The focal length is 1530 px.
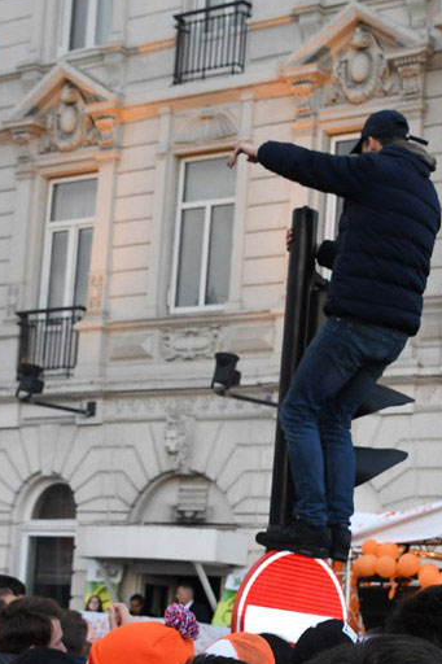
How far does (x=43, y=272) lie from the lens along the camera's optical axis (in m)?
21.7

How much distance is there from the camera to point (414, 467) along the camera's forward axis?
17.1m

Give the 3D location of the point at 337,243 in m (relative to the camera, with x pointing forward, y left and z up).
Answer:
(5.57, -0.42, 0.32)

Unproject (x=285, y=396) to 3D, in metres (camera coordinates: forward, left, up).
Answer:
(5.57, -0.24, -0.23)

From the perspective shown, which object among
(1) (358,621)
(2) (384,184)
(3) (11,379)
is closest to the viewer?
(2) (384,184)

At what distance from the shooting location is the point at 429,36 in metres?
17.7

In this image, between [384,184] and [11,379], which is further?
[11,379]

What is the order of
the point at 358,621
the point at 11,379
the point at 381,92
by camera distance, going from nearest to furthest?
the point at 358,621 < the point at 381,92 < the point at 11,379

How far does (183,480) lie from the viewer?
19.5 m

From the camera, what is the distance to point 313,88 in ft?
61.5

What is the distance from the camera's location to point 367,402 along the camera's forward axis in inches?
221

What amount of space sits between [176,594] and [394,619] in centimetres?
1396

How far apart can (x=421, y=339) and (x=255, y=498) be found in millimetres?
2897

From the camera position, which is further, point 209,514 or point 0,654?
point 209,514

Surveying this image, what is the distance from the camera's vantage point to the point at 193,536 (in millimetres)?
17416

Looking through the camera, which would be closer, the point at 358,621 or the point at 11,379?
the point at 358,621

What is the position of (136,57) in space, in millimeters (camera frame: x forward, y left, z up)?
(21072, 1127, 3687)

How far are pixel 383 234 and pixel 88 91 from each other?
16.1m

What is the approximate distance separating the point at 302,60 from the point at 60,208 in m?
4.83

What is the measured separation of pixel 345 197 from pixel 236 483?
43.8ft

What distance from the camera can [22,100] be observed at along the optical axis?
21.7 metres

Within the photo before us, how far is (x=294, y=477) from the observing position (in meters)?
5.51

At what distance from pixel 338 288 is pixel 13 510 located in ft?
53.1
